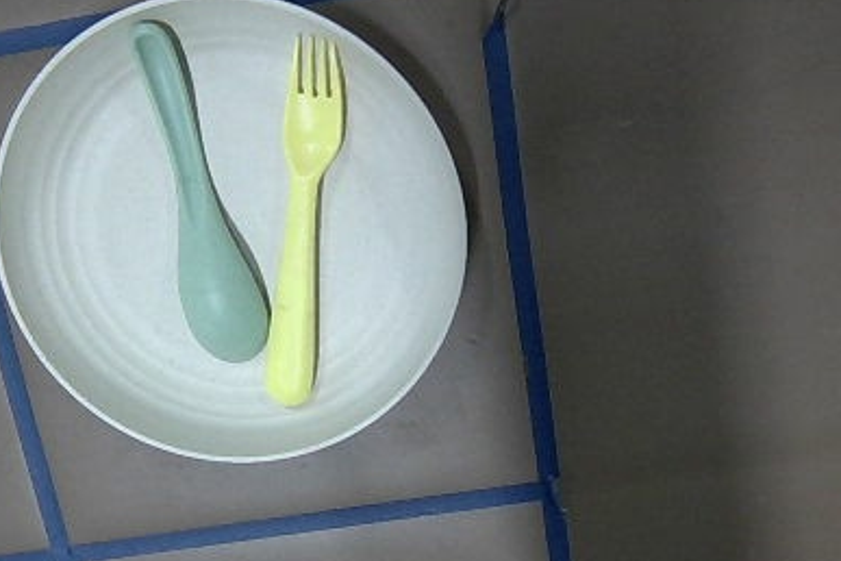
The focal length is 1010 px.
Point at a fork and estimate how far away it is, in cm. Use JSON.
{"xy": [314, 116], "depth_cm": 42.1}
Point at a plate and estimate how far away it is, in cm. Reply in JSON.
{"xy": [81, 181], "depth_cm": 43.9}
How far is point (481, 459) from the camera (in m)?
0.47
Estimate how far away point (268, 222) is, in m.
0.45
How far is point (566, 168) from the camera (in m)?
0.43
